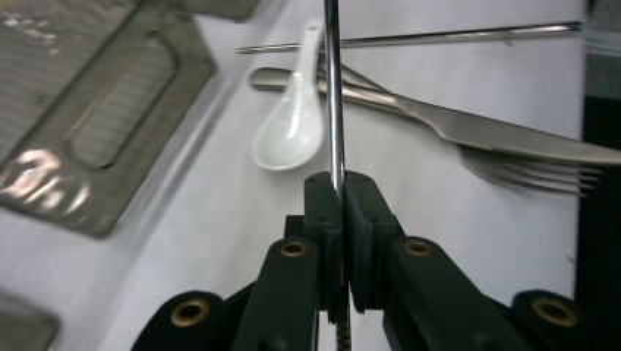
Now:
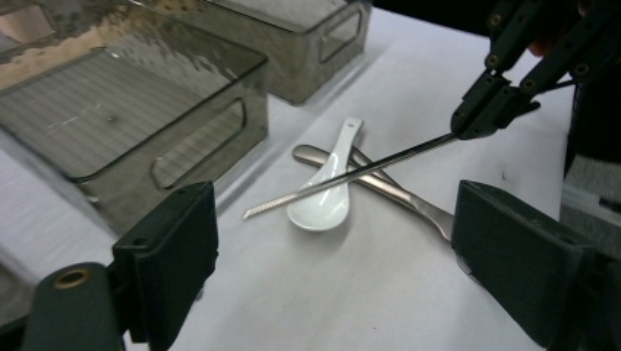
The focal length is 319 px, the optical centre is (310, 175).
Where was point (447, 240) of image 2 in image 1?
[446, 139]
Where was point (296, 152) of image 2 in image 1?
[254, 80]
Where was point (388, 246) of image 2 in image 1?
[379, 163]
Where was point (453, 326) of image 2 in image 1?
[465, 237]
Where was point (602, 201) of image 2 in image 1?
out of view
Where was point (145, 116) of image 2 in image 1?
hidden
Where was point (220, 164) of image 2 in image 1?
[166, 119]
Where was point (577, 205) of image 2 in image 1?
[601, 50]
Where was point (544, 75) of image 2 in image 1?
out of view
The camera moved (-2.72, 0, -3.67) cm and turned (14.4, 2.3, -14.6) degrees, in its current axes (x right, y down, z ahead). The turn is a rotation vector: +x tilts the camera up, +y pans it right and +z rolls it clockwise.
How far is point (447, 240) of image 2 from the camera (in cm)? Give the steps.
Match in image 1: (446, 139)
Lens distortion: small
Corrected for the turn = (446, 139) rotated by (-14.4, -2.3, 14.6) degrees = (428, 253)
Disparity in x = 428 - 447 = -19 px
Pixels from centre = 428 - 310 = 118 px
Depth = (focal length × move right - pixels from centre × move ahead) / disparity = (319 × (-2.72) - 118 × (-3.67)) / (-19) = (-867.68 - (-433.06)) / (-19) = -434.62 / (-19) = 22.9 cm
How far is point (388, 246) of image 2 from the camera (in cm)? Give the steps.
Match in image 1: (379, 163)
Lens distortion: small
Corrected for the turn = (379, 163) rotated by (-14.4, -2.3, 14.6) degrees = (358, 260)
Disparity in x = 358 - 388 = -30 px
Pixels from centre = 358 - 310 = 48 px
Depth = (focal length × move right - pixels from centre × move ahead) / disparity = (319 × (-2.72) - 48 × (-3.67)) / (-30) = (-867.68 - (-176.16)) / (-30) = -691.52 / (-30) = 23.1 cm
